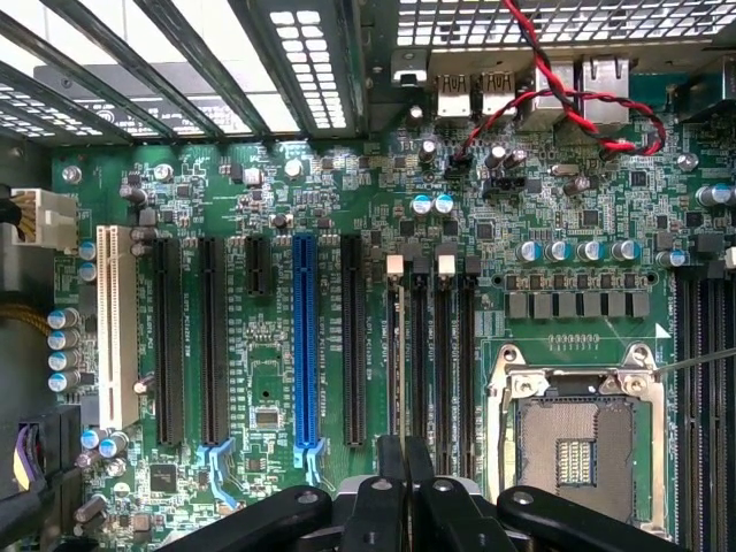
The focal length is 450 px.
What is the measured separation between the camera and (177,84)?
0.479 feet

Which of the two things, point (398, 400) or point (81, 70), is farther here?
point (398, 400)

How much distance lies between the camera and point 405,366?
0.643 ft

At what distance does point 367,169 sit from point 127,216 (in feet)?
0.358

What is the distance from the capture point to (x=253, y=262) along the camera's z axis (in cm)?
19.4

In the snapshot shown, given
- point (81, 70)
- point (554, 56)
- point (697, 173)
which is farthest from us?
point (697, 173)

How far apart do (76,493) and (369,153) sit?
0.197m

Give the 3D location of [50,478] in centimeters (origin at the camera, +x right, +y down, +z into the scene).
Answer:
(-12.9, 8.0, 18.2)

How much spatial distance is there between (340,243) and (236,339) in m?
0.063

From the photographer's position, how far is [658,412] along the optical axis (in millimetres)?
193

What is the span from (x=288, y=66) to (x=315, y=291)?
0.307ft

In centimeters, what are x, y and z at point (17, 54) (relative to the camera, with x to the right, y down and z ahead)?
(-9.8, -6.4, 12.6)

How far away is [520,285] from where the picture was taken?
0.644ft

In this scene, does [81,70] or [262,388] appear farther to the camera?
[262,388]

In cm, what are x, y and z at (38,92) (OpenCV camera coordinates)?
(-10.9, -6.2, 14.8)

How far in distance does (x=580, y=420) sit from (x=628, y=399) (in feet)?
0.075

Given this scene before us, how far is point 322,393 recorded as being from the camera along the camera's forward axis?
19.9 centimetres

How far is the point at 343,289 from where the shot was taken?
0.196m

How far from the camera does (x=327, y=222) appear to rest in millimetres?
199

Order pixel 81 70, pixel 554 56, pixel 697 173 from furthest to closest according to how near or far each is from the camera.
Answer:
pixel 697 173, pixel 554 56, pixel 81 70

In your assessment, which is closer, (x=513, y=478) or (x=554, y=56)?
(x=554, y=56)

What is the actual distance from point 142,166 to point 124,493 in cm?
14.8

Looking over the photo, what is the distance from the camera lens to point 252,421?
0.200m
